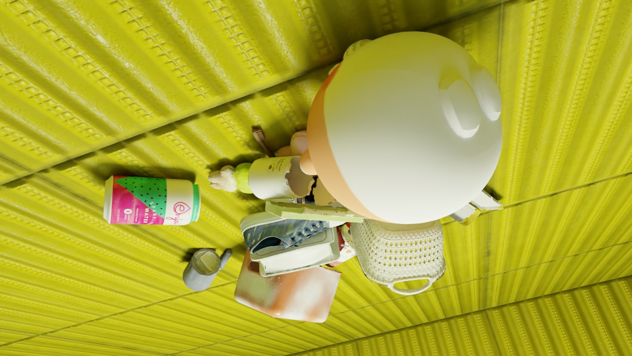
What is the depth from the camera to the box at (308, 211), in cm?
81.7
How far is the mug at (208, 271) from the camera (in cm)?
123.0
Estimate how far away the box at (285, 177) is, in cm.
79.7
